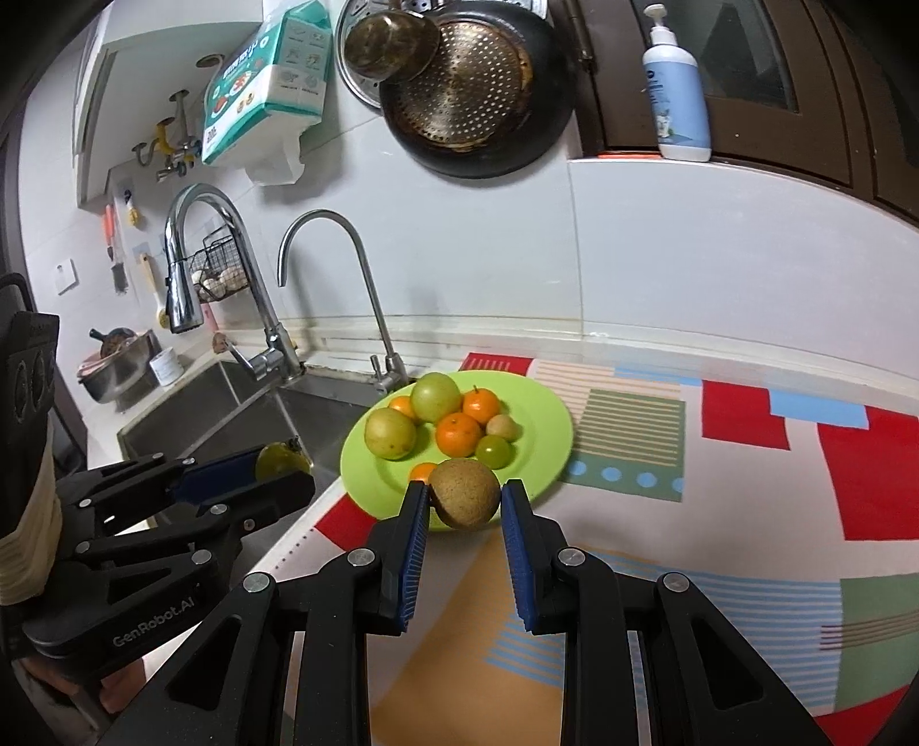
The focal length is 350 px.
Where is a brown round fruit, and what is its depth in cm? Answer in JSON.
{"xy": [464, 493], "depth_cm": 11.5}
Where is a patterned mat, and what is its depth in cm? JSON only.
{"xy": [746, 459], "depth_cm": 24.1}
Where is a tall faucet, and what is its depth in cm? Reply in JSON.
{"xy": [183, 296], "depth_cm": 29.9}
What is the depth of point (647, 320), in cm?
35.0
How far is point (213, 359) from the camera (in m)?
0.813
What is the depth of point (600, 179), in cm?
28.8
